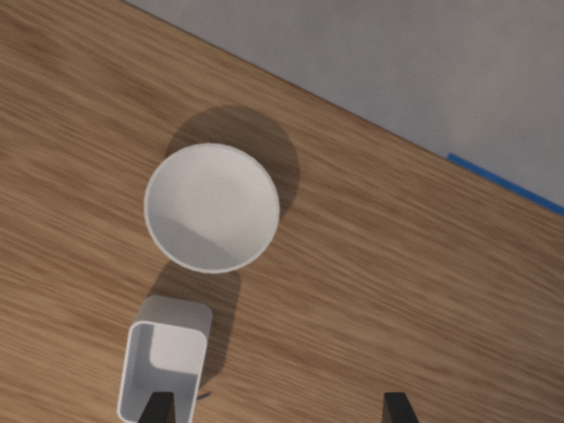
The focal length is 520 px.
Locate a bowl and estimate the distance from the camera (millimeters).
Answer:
[211,208], 475 millimeters

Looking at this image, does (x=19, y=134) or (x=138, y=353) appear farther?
(x=138, y=353)

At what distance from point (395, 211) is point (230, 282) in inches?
6.78

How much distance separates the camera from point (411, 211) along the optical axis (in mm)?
487

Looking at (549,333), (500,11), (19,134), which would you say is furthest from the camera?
(500,11)

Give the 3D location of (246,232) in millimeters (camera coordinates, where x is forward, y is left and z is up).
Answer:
(477, 33, -19)

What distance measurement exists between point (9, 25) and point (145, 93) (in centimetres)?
12.2

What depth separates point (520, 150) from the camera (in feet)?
4.492

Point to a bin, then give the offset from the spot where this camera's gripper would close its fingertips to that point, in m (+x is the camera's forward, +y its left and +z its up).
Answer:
[164,356], offset (0.349, 0.117, -0.081)

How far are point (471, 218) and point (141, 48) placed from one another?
0.337 metres

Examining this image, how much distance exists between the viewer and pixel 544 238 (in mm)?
499

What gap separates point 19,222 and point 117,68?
0.171 m

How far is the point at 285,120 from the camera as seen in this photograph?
45.9cm

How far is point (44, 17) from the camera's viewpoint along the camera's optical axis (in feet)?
1.405

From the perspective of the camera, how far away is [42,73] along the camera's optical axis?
441 millimetres

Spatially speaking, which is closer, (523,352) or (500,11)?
(523,352)

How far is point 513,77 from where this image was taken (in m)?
1.315

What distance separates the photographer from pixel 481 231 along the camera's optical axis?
49.5 cm

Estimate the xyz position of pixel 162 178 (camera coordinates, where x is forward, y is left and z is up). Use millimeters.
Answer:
(449, 104, 29)
